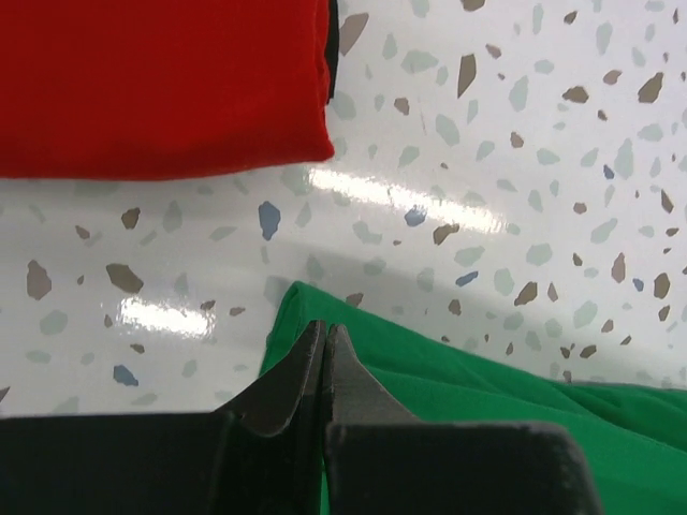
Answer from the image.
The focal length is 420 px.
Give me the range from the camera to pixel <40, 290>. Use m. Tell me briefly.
The distance between the lens and pixel <40, 290> is 0.219 m.
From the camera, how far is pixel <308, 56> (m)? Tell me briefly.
Pixel <308, 56> has a depth from the camera of 0.133 m.
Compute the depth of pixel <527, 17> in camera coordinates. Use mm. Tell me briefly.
In camera coordinates, pixel <527, 17> has a depth of 257 mm.
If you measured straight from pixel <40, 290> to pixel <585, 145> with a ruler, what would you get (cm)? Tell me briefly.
Pixel <585, 145> lies at a distance from pixel <40, 290> of about 33.8 cm.
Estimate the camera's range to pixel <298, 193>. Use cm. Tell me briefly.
Looking through the camera, pixel <298, 193> is about 24.1 cm away.
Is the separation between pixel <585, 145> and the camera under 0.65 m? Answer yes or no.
yes
